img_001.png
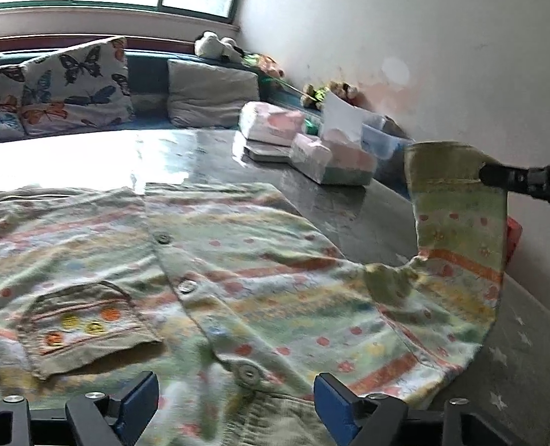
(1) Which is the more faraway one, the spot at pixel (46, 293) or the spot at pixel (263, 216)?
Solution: The spot at pixel (263, 216).
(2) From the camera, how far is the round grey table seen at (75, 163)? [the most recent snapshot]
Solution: About 16.6 inches.
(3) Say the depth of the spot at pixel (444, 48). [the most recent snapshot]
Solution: About 66.7 inches.
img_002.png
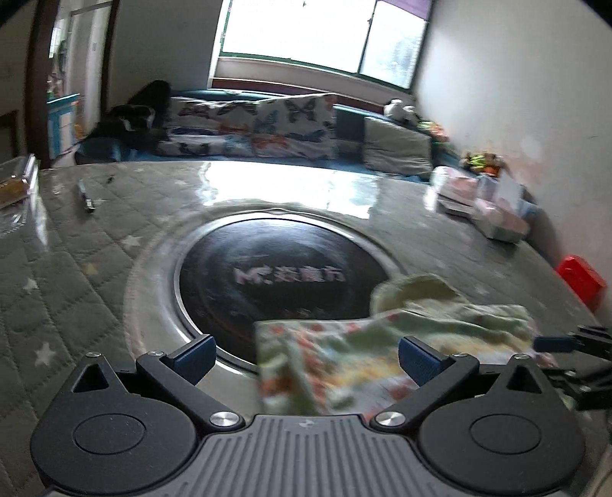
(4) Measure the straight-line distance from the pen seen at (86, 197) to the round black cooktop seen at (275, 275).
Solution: About 12.2 inches.
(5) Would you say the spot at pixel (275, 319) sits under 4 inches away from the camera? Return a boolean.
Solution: False
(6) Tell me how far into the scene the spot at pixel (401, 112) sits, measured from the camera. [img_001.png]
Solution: About 76.9 inches.
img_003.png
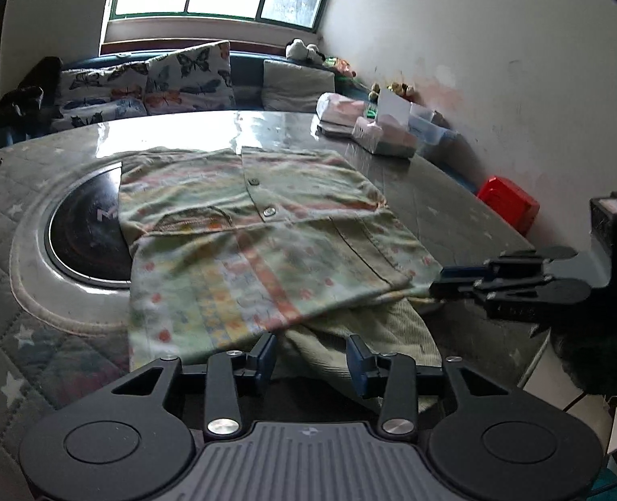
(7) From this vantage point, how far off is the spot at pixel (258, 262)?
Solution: About 9.1 inches.
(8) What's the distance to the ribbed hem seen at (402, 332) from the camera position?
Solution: About 8.5 inches.
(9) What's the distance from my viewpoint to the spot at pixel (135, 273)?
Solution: About 7.8 inches.
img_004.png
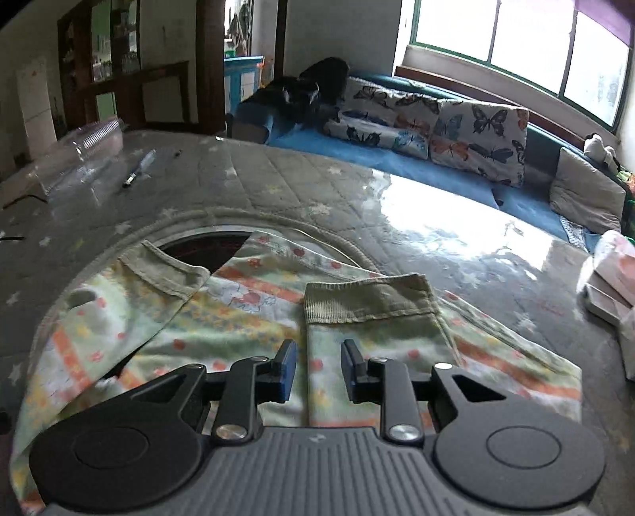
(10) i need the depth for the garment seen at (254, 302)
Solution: About 8.9 inches.
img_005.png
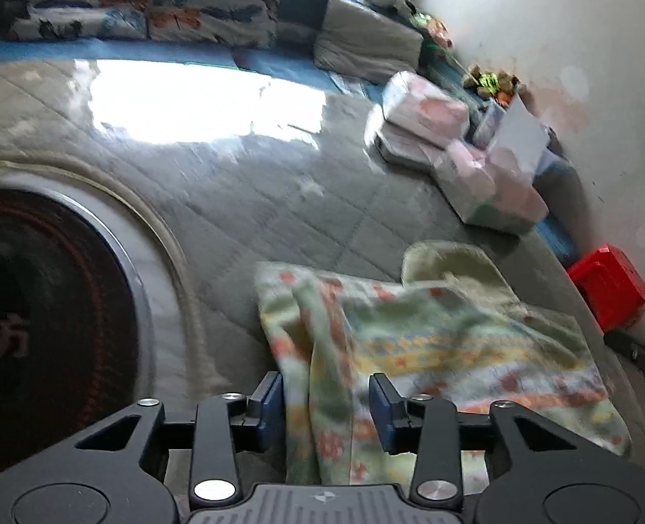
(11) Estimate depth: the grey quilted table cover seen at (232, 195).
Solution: About 10.3 inches.
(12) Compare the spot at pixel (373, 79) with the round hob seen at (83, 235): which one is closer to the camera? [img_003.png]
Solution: The round hob seen at (83, 235).
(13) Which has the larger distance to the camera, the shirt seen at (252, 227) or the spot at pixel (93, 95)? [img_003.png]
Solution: The spot at pixel (93, 95).
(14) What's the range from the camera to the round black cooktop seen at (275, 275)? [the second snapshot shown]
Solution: About 11.1 inches.
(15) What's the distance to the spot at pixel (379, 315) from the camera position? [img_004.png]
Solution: About 8.5 inches.
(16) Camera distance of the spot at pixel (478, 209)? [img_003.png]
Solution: About 20.3 inches.
